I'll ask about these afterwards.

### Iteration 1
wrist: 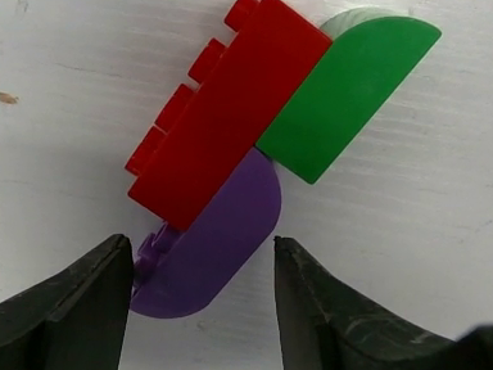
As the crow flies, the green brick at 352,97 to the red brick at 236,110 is 29 mm.
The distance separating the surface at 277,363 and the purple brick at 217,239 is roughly 80 mm.

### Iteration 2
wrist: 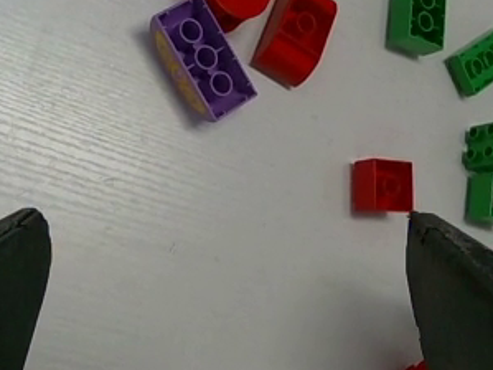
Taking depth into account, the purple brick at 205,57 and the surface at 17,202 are 122 mm apart.

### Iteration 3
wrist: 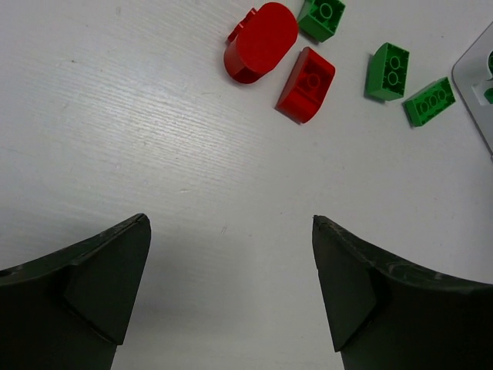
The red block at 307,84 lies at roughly 264 mm from the camera.
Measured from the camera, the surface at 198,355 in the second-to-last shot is 351 mm away.
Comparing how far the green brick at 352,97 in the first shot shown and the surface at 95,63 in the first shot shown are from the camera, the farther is the surface at 95,63 in the first shot shown.
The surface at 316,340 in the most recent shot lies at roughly 302 mm from the camera.
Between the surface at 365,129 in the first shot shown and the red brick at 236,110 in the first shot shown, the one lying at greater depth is the surface at 365,129 in the first shot shown.
